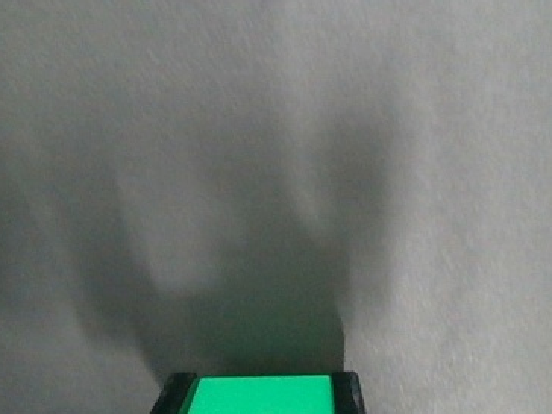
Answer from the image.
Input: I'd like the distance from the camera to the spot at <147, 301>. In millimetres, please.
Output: ~158 millimetres
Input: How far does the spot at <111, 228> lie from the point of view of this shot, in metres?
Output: ~0.153 metres
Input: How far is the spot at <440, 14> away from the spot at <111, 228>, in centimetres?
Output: ~9.7 centimetres
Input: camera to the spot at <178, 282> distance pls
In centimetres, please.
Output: ~15.7 centimetres
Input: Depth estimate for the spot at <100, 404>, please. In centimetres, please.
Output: ~16.7 centimetres
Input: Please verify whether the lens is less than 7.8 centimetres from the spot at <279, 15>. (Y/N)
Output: N
